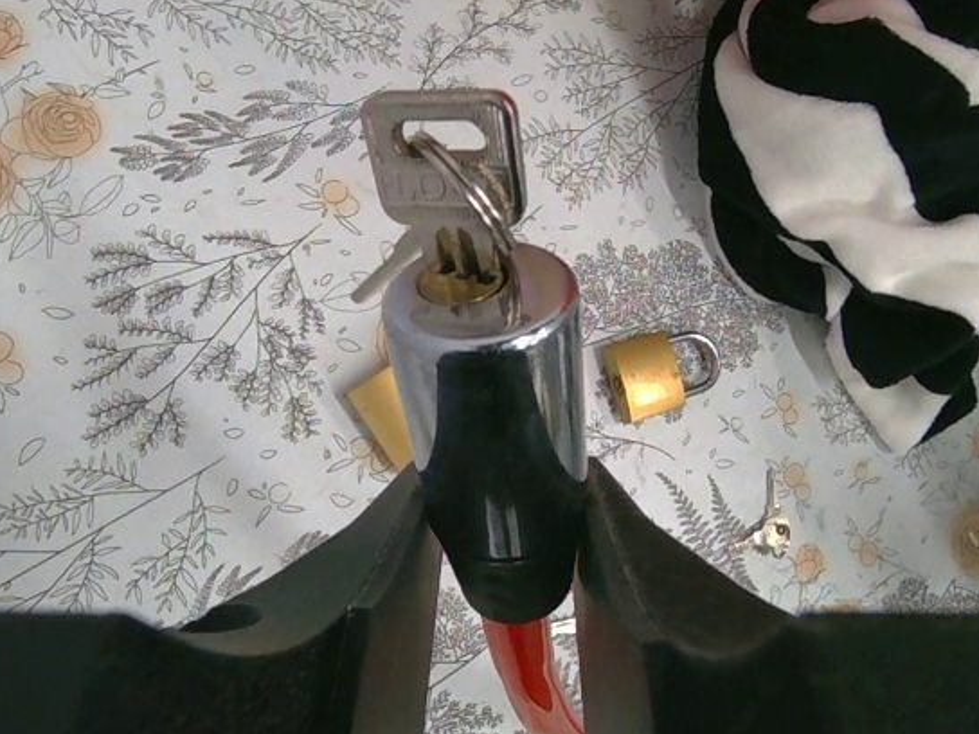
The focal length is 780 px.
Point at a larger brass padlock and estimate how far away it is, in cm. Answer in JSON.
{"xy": [652, 391], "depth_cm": 35.0}
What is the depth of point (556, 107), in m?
0.367
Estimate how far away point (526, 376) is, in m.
0.100
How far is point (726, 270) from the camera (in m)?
0.388
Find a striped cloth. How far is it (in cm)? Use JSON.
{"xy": [900, 126], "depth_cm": 31.7}
